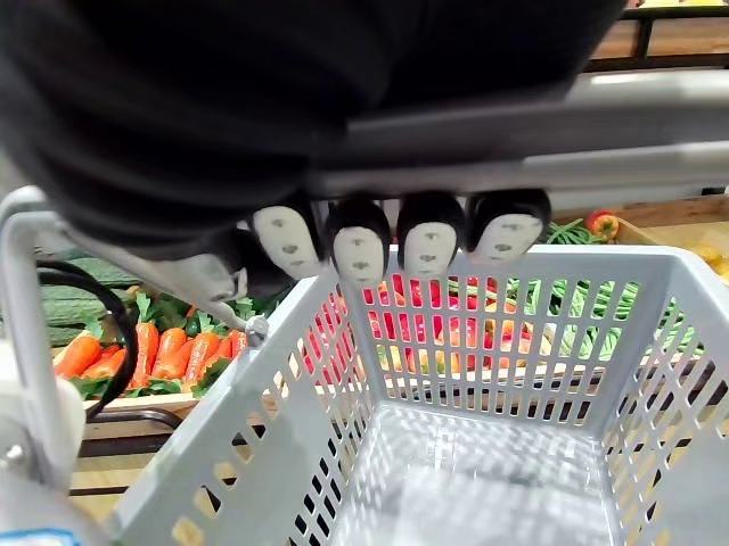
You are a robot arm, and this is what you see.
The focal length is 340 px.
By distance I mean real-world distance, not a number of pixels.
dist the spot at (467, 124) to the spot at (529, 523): 34.5 cm.
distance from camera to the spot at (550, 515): 28.7 cm.
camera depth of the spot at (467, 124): 6.2 cm.
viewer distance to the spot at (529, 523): 28.8 cm.
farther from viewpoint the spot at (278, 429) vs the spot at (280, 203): The spot at (278, 429).
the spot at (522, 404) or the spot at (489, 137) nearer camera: The spot at (489, 137).
